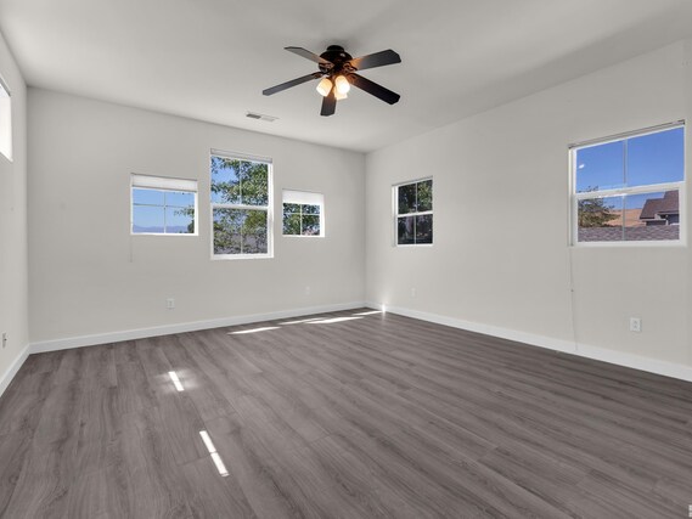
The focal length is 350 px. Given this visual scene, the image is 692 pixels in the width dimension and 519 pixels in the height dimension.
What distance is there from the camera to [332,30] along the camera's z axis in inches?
109

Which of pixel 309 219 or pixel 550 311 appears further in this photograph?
pixel 309 219

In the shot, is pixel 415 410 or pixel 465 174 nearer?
pixel 415 410

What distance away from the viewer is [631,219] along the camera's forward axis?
3.31 m

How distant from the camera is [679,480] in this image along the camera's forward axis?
1673mm

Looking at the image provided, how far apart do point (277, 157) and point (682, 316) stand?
5.19 metres

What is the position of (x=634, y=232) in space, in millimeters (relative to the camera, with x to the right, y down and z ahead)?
(2764, -256, 3299)

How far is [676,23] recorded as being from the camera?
269 centimetres

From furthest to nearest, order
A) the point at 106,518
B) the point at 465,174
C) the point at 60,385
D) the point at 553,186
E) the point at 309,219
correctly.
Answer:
the point at 309,219, the point at 465,174, the point at 553,186, the point at 60,385, the point at 106,518

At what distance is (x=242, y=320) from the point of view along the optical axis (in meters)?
5.22

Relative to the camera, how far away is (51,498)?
63.4 inches

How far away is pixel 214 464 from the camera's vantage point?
185 cm

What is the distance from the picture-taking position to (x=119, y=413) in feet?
8.00

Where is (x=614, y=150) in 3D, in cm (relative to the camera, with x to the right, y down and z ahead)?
(267, -109, 342)

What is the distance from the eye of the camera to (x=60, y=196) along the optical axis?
396cm

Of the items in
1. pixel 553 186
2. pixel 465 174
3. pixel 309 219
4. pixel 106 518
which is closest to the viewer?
pixel 106 518

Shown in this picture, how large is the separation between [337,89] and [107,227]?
322 cm

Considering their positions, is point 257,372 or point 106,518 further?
point 257,372

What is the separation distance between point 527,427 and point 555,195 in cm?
268

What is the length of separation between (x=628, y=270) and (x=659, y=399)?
4.05 ft

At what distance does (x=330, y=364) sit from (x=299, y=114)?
316 cm

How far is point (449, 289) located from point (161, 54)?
4315 mm

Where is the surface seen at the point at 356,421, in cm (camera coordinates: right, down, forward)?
(7, 107, 230)
